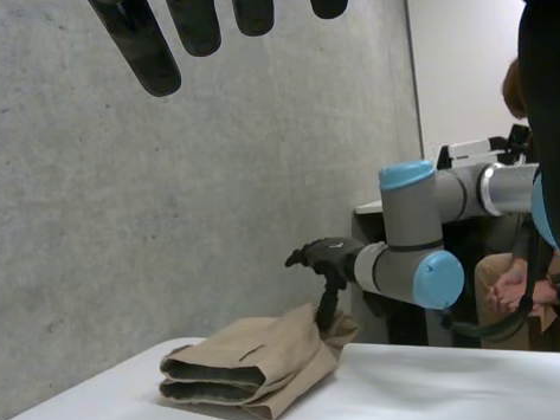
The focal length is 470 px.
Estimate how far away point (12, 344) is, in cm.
67.1
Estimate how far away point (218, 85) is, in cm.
114.4
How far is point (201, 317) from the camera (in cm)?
103.2
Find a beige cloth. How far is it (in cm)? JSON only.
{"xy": [263, 361], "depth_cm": 56.2}
